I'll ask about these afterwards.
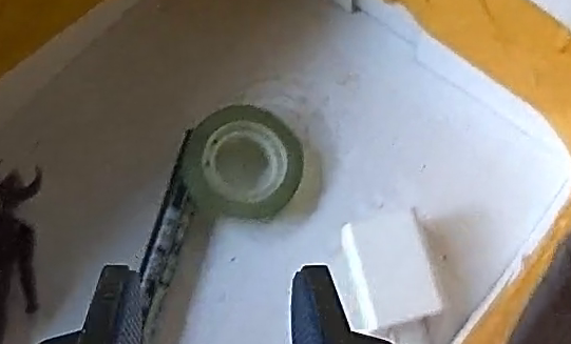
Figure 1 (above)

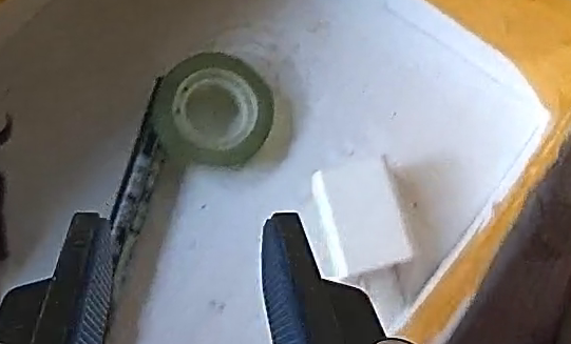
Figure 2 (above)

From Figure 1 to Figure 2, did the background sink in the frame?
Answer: no
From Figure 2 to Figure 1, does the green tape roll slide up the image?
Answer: no
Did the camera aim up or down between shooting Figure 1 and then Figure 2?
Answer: down
